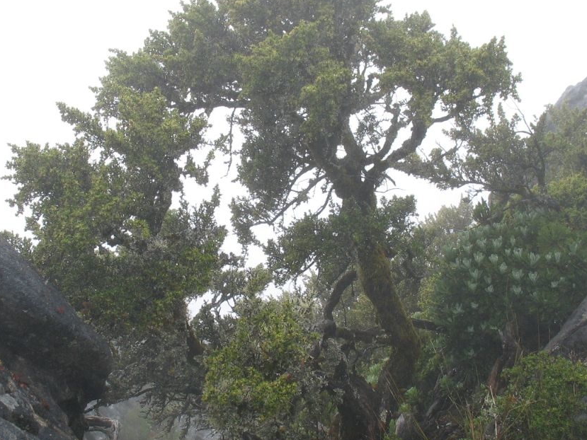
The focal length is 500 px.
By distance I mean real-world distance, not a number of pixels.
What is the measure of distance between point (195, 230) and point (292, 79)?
465 cm

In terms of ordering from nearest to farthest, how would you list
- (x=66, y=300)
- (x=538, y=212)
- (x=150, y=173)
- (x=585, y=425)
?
(x=585, y=425) < (x=66, y=300) < (x=150, y=173) < (x=538, y=212)

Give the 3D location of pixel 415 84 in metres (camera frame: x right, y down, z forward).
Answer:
(2.82, -3.12, 12.15)

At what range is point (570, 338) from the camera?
10003 mm

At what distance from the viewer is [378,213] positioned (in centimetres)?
1238

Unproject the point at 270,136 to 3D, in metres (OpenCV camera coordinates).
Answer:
(-0.61, -2.09, 12.98)

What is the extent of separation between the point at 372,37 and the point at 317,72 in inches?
97.0

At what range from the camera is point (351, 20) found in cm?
1415

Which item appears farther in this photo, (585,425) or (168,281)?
(168,281)

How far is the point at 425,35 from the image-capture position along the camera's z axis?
1288cm

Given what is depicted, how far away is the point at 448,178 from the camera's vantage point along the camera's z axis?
624 inches

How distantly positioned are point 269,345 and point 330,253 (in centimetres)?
540

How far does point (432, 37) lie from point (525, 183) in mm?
6238

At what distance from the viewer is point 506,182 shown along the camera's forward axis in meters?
16.3

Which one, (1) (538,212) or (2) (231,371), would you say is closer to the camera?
(2) (231,371)

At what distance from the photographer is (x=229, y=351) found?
723cm

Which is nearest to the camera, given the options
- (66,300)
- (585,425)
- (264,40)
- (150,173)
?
(585,425)

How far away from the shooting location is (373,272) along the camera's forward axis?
12.3 metres

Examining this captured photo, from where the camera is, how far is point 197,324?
9871 millimetres

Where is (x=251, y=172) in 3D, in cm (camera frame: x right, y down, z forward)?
(-111, -119, 1305)

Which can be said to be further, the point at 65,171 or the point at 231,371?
the point at 65,171

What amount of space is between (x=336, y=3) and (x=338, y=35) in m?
1.00

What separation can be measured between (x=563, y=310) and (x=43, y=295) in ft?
34.7
